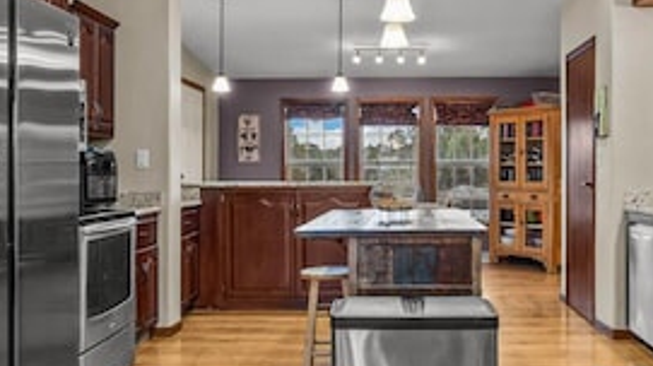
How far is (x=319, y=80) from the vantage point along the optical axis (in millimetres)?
10445

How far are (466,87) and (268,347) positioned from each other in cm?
641

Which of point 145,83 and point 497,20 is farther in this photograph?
point 497,20

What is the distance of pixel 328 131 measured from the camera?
34.6 feet

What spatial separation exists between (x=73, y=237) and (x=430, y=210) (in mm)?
1853

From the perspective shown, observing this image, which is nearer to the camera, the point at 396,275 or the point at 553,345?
the point at 396,275

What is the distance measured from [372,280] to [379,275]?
0.04 meters

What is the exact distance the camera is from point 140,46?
5.15m

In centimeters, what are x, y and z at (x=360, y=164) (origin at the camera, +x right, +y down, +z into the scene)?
(46, -25, 1048)

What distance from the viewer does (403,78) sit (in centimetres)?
1035

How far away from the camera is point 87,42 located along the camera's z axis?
15.3 ft

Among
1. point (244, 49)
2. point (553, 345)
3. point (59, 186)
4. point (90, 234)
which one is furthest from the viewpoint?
point (244, 49)

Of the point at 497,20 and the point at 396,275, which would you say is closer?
the point at 396,275

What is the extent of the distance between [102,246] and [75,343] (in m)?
0.79

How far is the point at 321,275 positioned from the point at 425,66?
6.29 metres

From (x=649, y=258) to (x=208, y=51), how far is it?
6212 millimetres

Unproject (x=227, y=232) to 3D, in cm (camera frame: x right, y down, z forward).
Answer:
(-74, 37, 595)

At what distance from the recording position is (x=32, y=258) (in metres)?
2.74

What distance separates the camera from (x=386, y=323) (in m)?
2.53

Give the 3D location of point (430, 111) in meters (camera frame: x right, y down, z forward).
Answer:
(1.39, -0.96, 10.38)

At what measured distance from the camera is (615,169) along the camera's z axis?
4851mm

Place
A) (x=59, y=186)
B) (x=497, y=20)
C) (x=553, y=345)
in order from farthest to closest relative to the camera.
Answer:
(x=497, y=20) → (x=553, y=345) → (x=59, y=186)

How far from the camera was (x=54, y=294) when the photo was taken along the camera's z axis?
290 cm
